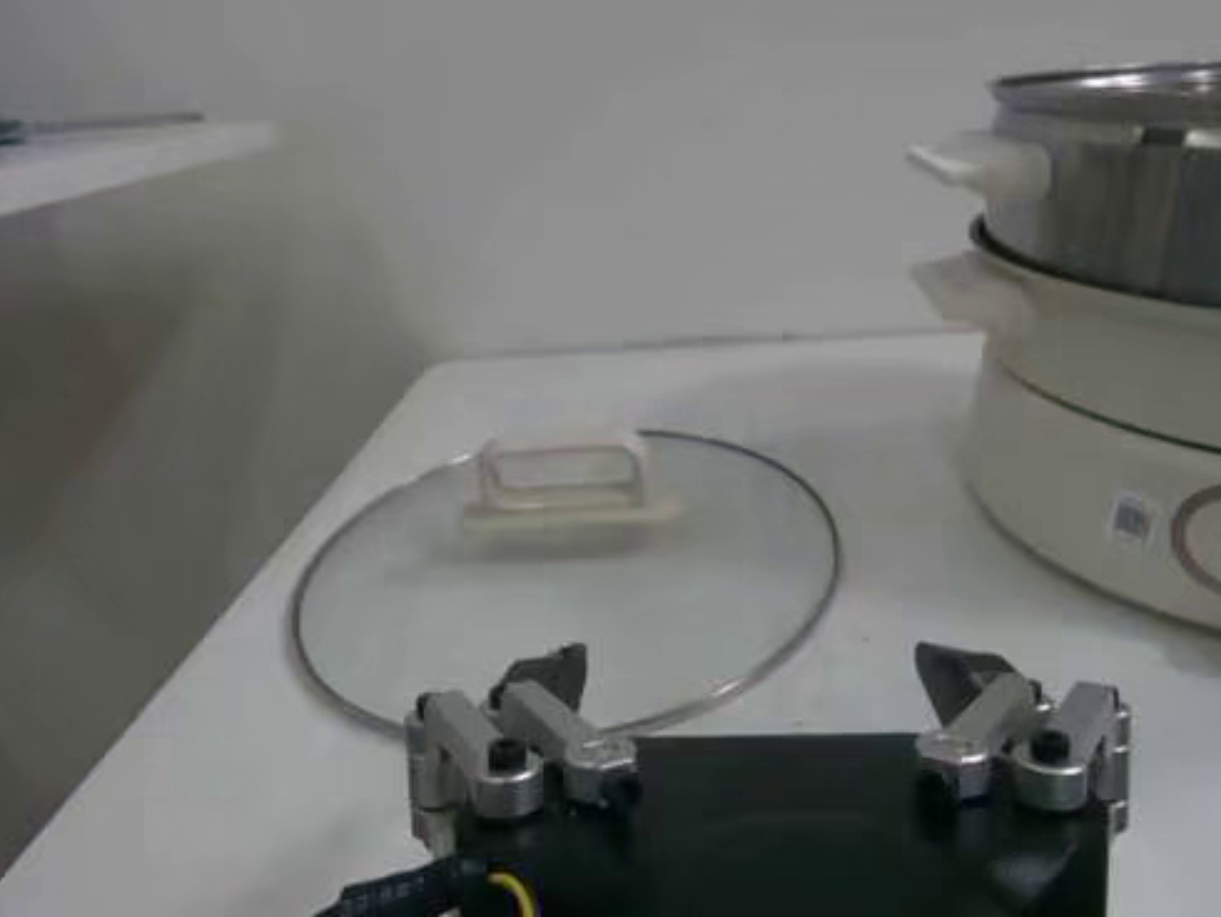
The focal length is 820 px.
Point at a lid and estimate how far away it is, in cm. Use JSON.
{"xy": [644, 546], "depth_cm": 44.9}
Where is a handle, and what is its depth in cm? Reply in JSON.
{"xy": [988, 163], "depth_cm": 34.7}
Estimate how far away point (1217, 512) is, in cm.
32.3
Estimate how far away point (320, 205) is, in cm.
68.2
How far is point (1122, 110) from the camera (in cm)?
29.7
